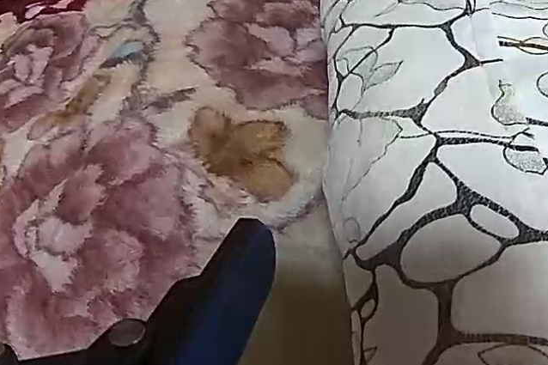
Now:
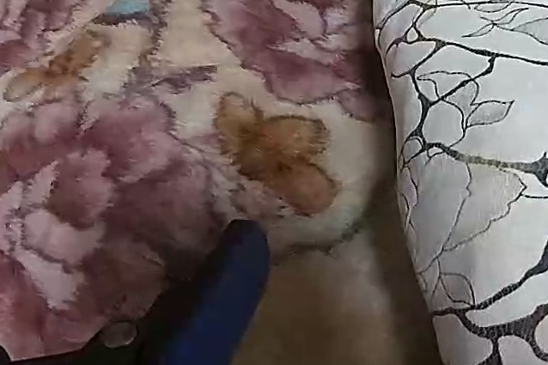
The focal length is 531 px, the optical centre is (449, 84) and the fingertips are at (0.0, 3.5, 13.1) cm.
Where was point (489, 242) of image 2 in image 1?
[369, 182]
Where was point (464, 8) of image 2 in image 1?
out of view
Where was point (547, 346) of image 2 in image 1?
[410, 271]
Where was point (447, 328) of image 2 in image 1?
[349, 270]
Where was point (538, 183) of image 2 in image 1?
[413, 124]
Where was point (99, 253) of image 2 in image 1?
[89, 241]
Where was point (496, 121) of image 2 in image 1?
[386, 80]
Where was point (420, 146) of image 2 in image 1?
[334, 116]
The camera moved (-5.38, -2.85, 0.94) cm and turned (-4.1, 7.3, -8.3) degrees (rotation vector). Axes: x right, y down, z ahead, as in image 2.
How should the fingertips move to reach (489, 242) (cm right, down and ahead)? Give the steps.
Match in image 1: (369, 182)
Lens distortion: small
Without the rotation = (369, 182) rotated by (4.1, -7.3, 8.3) degrees = (288, 128)
Parallax in x = 288 − 489 = -201 px
Pixels from centre = 288 − 449 = -161 px
Depth = (focal length × move right − pixels from centre × move ahead) ÷ parallax = (531 × (-5.38) − (-161) × 0.94) ÷ (-201) = (-2856.78 − (-151.34)) ÷ (-201) = -2705.44 ÷ (-201) = 13.5 cm
Right of the camera ≈ 1.0 cm
Down from the camera ≈ 4.2 cm
Offset = (right, down, depth) − fingertips = (1.0, 4.2, 13.5) − (0.0, 3.5, 13.1) = (1.0, 0.7, 0.4) cm
Between the fingers? yes
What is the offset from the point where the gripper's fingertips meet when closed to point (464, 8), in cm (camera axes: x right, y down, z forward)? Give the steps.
Match in image 1: out of view, so can't triangulate
Estimated depth ≈ 18.9 cm
Right of the camera = (x − centre x) × depth ÷ focal length = (464 − 449) × 18.9 ÷ 531 = 0.5 cm
Down from the camera = (y − centre y) × depth ÷ focal length = (8 − 84) × 18.9 ÷ 531 = -2.7 cm
Offset = (right, down, depth) − fingertips = (0.5, -2.7, 18.9) − (0.0, 3.5, 13.1) = (0.5, -6.2, 5.8) cm
Between the fingers? no
